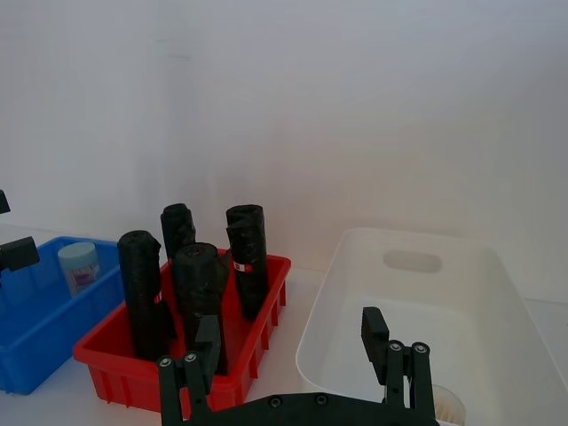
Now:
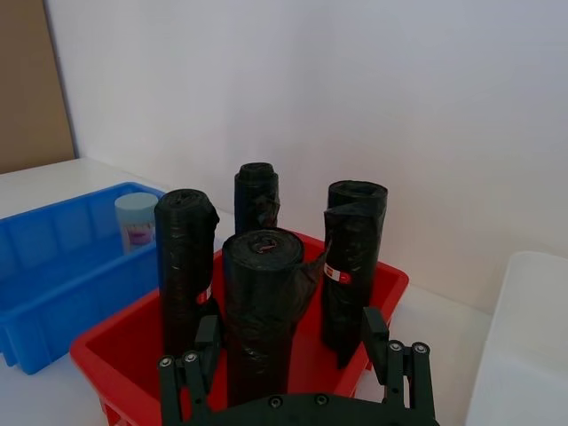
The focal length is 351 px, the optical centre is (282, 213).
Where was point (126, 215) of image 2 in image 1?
[71, 262]
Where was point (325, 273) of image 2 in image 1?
[235, 268]
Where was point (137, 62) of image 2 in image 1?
[42, 132]
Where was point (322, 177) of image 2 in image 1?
[222, 204]
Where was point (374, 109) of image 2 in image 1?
[249, 152]
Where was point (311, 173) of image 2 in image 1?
[213, 203]
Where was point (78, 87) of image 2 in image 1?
out of view
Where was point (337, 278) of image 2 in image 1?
[243, 269]
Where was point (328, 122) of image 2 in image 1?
[219, 165]
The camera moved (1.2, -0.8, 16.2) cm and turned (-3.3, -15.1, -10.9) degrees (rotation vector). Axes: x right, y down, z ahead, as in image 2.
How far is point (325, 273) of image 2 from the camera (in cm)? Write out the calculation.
Same point in image 1: (235, 268)
Lens distortion: small
Without the rotation = (235, 268) rotated by (3.3, 15.1, 10.9) degrees = (320, 246)
Parallax in y = 246 - 273 = -27 px
Pixels from centre = 246 - 213 = 33 px
Depth = (focal length · move down - pixels from centre · move ahead) / parallax = (351 · (-0.8) - 33 · 16.2) / (-27) = (-280.8 - 534.6) / (-27) = -815.4 / (-27) = 30.2 cm
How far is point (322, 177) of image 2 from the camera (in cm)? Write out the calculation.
Same point in image 1: (222, 204)
Lens distortion: small
Without the rotation = (222, 204) rotated by (3.3, 15.1, 10.9) degrees = (319, 182)
Parallax in y = 182 - 177 = 5 px, too small to triangulate
Estimated depth ≈ 47.0 cm
